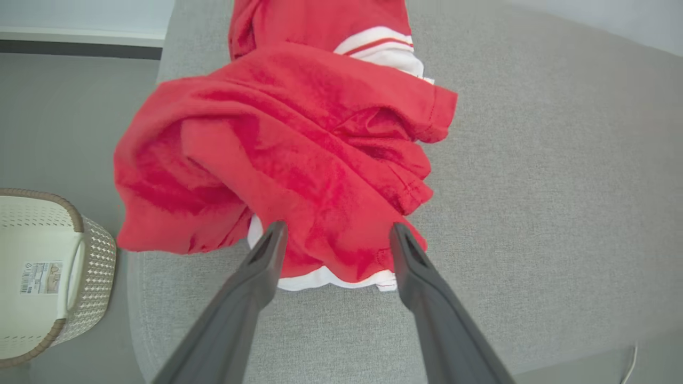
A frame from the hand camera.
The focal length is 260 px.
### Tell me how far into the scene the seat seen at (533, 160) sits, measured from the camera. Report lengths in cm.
25.9

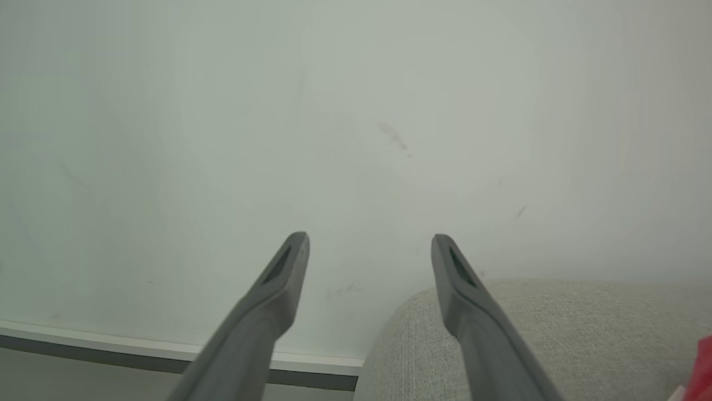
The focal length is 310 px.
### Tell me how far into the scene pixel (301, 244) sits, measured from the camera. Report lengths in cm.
9.8

